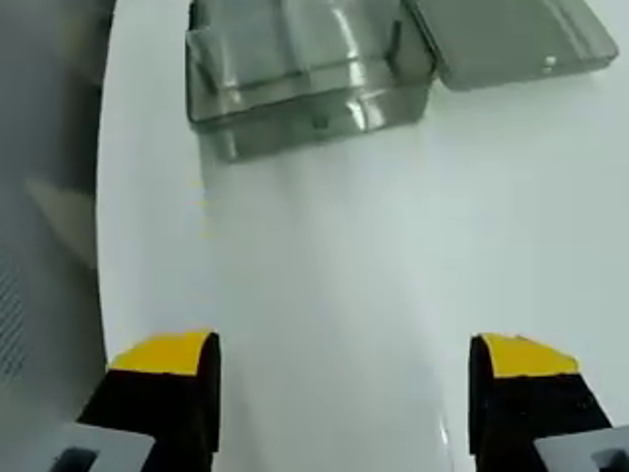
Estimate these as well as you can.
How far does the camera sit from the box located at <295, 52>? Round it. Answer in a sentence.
Looking through the camera, the box located at <295, 52> is about 8 in away.
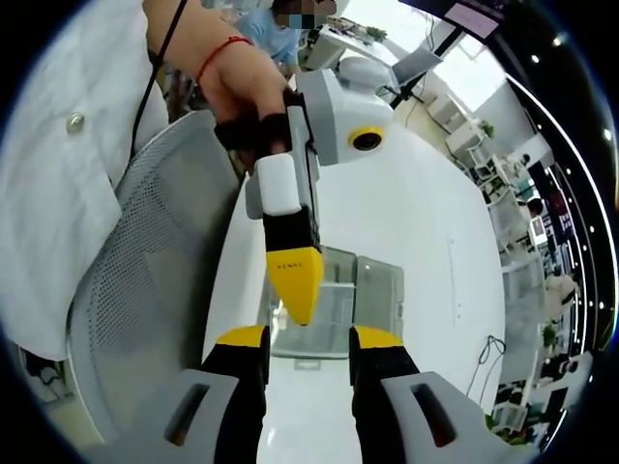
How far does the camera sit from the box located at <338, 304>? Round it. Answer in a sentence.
Looking through the camera, the box located at <338, 304> is about 12 in away.
